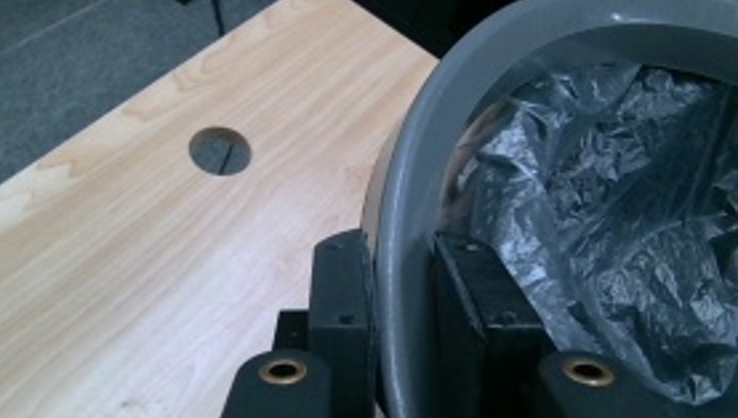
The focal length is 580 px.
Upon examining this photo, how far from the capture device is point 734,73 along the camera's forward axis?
0.21 meters

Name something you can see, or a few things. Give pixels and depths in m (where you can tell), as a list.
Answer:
- bag [688,222]: 0.237 m
- ring [584,38]

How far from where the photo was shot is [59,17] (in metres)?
1.36

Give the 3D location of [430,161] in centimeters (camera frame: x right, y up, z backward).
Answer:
(1.3, 1.0, -12.2)

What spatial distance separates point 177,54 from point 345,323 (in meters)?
1.44

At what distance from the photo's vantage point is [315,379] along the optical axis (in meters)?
0.07

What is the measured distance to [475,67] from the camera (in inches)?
6.17

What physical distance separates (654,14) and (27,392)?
365mm

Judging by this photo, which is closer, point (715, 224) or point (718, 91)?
point (718, 91)

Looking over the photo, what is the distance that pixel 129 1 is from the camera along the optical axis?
144.5 cm

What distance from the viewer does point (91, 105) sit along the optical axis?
1.24 m

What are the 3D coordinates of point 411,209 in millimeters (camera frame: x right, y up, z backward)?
(8, 0, -108)

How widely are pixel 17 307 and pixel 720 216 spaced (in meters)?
0.39

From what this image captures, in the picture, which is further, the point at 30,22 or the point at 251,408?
the point at 30,22

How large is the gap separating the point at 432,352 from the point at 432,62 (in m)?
0.54

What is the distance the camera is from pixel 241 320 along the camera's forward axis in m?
0.39

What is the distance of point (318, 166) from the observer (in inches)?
19.05
